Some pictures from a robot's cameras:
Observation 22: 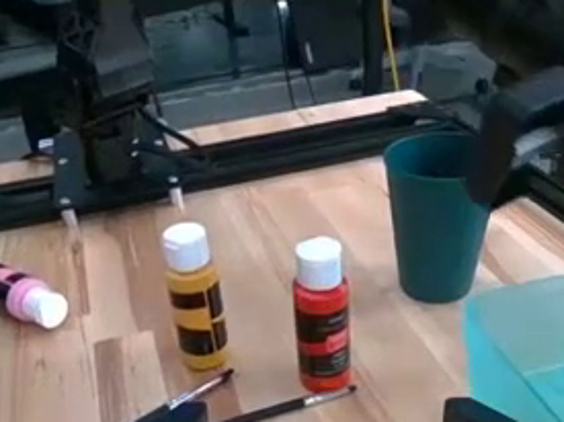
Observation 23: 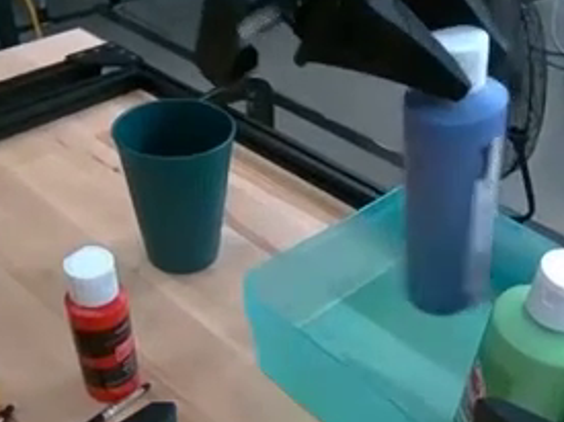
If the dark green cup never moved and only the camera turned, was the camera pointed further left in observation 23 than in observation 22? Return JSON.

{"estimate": "no"}

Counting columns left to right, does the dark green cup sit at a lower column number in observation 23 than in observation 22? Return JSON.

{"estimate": "yes"}

